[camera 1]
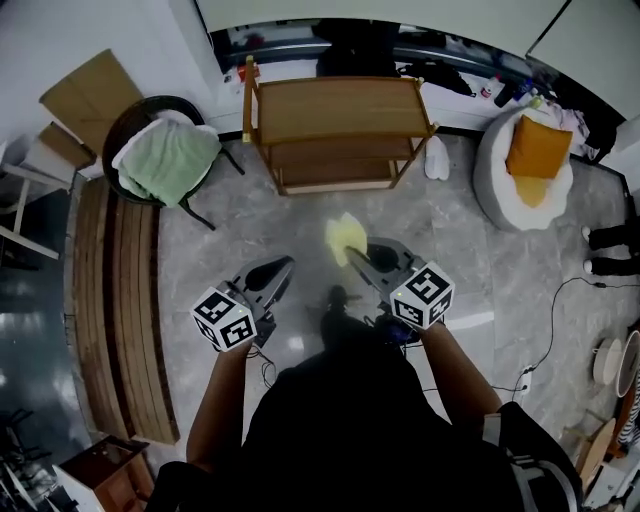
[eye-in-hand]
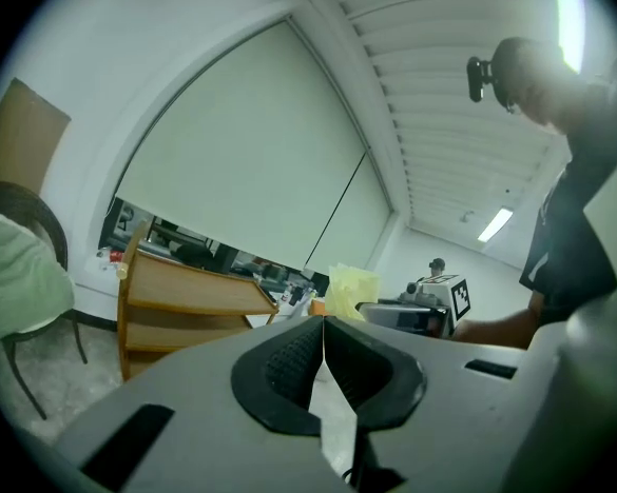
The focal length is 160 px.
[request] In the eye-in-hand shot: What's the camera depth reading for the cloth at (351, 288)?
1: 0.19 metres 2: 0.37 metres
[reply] 1
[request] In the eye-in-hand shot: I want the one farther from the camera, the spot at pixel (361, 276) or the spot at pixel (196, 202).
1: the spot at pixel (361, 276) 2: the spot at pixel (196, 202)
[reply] 2
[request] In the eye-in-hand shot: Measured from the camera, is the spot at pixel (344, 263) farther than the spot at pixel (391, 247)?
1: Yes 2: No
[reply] 2
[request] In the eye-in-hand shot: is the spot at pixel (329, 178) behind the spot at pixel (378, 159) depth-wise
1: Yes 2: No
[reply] 2
